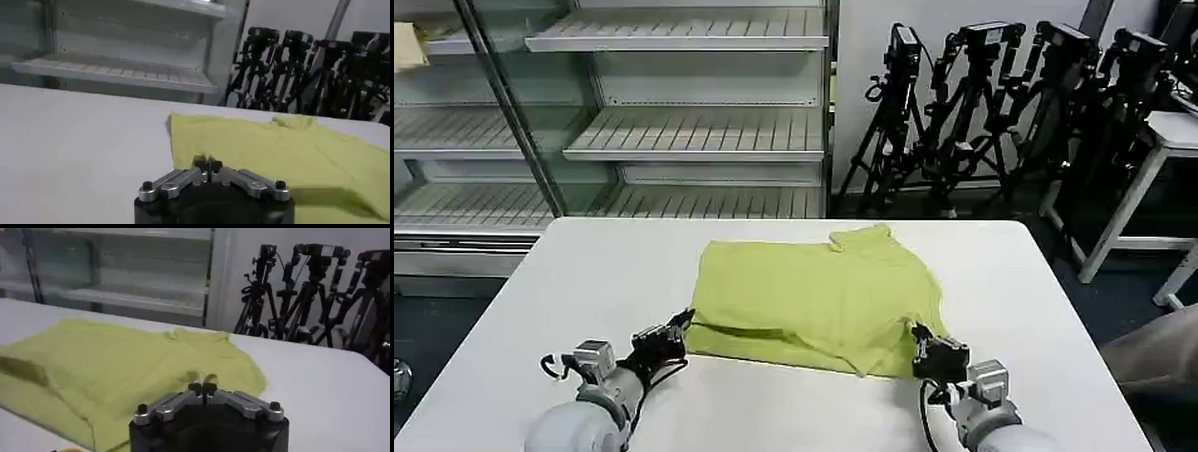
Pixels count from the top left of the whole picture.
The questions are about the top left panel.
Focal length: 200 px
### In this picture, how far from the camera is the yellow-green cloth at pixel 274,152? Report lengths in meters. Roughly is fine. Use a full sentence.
The camera is separated from the yellow-green cloth at pixel 274,152 by 0.38m.

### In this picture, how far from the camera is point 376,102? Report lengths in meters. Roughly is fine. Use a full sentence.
The camera is separated from point 376,102 by 1.32m.

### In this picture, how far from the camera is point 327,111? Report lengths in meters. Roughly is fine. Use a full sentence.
The camera is separated from point 327,111 by 1.32m.

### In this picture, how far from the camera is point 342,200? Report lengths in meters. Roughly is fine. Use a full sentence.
The camera is separated from point 342,200 by 0.28m.

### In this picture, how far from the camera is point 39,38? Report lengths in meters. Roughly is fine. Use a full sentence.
The camera is separated from point 39,38 by 1.06m.

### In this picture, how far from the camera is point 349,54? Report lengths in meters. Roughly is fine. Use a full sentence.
The camera is separated from point 349,54 by 1.22m.

